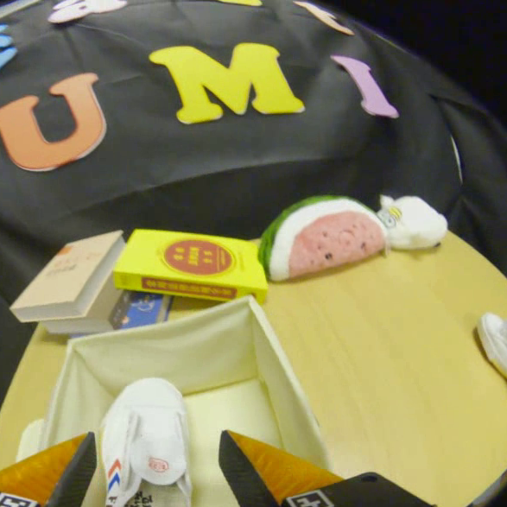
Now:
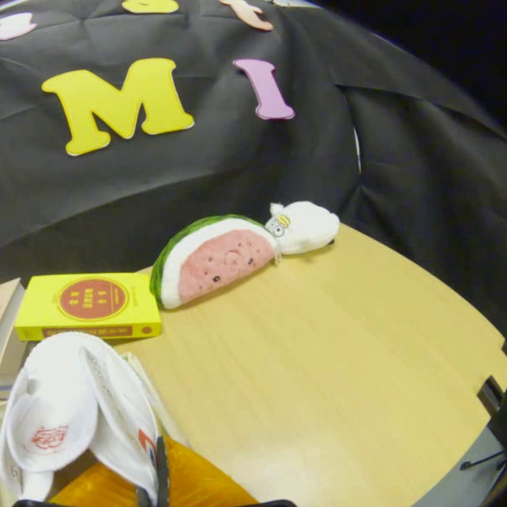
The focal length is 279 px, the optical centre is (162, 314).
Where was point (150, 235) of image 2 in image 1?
[256, 209]
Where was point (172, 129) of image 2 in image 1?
[283, 111]
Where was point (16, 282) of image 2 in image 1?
[117, 234]
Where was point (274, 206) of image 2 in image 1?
[383, 198]
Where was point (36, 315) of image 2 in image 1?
[138, 264]
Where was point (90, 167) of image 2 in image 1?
[200, 137]
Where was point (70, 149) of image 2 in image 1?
[182, 117]
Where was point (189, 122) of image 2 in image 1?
[299, 106]
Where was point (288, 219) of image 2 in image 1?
[399, 212]
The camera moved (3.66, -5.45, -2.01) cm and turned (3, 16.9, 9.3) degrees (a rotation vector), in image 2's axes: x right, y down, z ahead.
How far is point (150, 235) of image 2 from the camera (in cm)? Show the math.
Same point in image 1: (256, 209)
Lens distortion: too large to triangulate
Depth ≈ 73.1 cm
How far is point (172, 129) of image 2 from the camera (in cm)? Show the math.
Same point in image 1: (283, 111)
Lens distortion: too large to triangulate
Depth ≈ 56.5 cm
